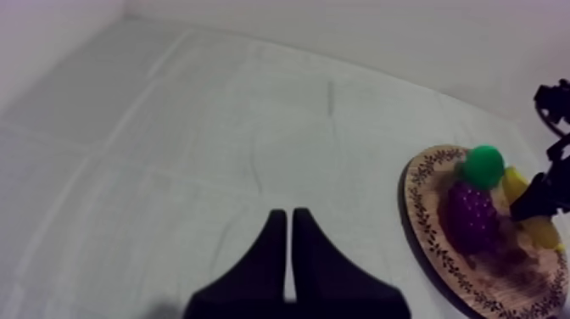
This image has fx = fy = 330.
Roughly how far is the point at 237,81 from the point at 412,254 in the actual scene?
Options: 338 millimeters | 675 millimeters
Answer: 338 millimeters
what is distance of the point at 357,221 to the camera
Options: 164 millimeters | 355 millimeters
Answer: 355 millimeters
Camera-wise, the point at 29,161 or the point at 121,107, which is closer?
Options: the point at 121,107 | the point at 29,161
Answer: the point at 29,161
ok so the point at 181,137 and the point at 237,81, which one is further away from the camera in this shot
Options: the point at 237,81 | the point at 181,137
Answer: the point at 237,81
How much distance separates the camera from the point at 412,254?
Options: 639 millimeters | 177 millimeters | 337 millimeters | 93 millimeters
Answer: 337 millimeters
